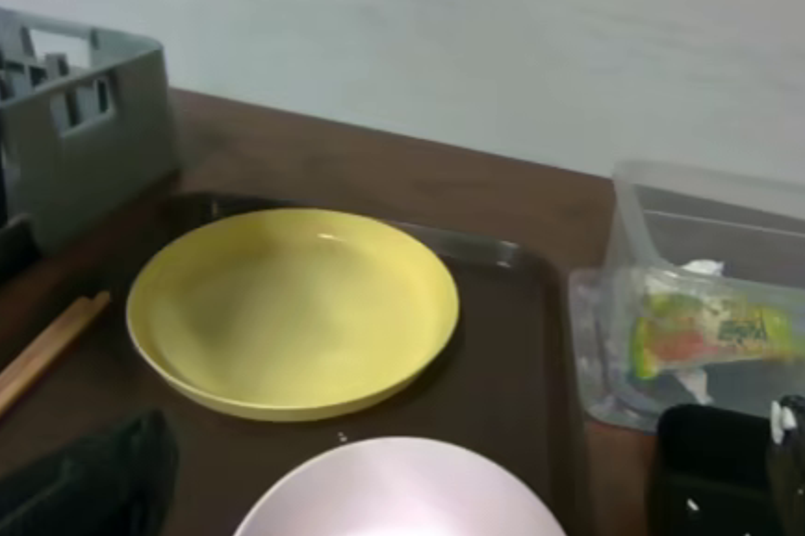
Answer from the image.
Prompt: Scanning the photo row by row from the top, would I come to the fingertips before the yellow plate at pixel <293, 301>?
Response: No.

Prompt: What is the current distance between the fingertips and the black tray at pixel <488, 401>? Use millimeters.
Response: Around 238 mm, I'd say.

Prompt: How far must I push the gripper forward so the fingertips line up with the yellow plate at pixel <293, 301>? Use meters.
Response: Still 0.247 m.

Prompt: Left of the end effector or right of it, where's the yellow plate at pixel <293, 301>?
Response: Should be left.

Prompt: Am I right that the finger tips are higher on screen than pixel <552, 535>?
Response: Yes.

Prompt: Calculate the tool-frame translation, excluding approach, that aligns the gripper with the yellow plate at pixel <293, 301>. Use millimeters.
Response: Shift 104 mm to the left and 121 mm down.

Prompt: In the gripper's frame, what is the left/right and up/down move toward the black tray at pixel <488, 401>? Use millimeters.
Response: Aligning the claw with the black tray at pixel <488, 401> in the gripper's own frame takes 14 mm to the right and 147 mm down.

